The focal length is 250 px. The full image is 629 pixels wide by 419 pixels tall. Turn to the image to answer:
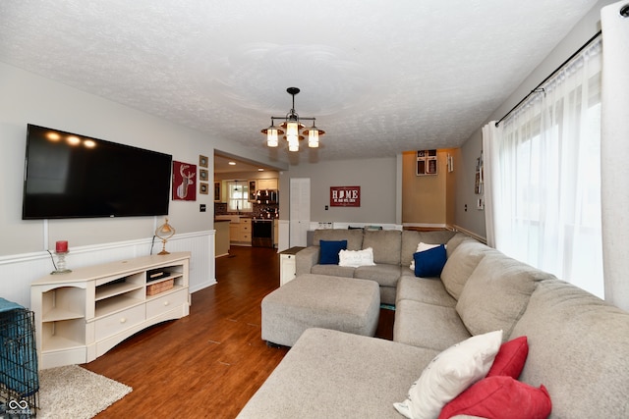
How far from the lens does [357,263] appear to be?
3580mm

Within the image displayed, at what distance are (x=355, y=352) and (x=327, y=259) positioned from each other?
7.66 feet

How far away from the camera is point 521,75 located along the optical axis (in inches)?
85.2

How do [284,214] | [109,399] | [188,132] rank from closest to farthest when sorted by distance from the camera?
[109,399] → [188,132] → [284,214]

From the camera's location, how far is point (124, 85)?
7.88 feet

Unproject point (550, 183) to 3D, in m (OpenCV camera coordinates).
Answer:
(1.54, -0.17, 1.66)

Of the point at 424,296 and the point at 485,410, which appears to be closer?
the point at 485,410

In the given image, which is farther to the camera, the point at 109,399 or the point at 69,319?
the point at 69,319

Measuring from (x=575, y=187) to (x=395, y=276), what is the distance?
206 centimetres

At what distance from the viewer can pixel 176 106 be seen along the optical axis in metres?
2.88

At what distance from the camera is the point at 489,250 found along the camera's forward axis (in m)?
2.26

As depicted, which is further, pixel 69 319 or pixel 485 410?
pixel 69 319

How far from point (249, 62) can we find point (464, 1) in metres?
1.44

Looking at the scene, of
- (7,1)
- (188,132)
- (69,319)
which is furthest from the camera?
(188,132)

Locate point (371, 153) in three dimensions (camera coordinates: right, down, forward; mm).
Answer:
(1231, -1220, 5539)

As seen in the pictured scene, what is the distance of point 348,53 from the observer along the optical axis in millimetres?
1854

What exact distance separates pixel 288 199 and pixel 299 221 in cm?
66

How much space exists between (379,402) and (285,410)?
0.39 meters

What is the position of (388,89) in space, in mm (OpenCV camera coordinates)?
(715, -1155, 2449)

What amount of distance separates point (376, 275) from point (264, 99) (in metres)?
2.45

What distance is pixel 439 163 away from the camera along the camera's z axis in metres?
6.21

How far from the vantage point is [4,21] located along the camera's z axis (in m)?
1.56

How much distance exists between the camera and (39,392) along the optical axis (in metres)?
1.72
